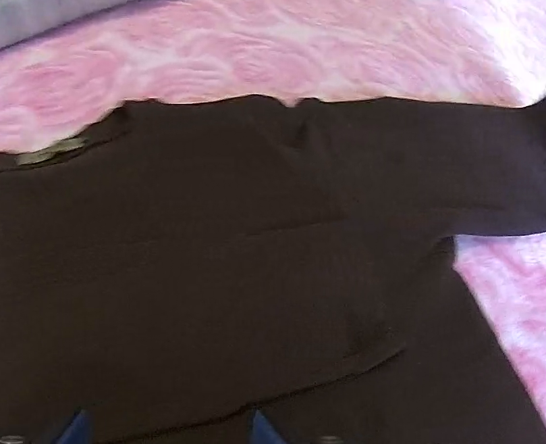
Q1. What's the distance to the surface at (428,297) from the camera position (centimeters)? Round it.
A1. 33 cm

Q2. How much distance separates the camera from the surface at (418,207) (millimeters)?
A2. 386 mm

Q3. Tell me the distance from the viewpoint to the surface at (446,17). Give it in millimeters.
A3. 627 mm

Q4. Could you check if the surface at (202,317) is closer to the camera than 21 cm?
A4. No

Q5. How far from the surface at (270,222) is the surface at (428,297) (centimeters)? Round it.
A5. 12 cm

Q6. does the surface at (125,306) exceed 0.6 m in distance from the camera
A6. No

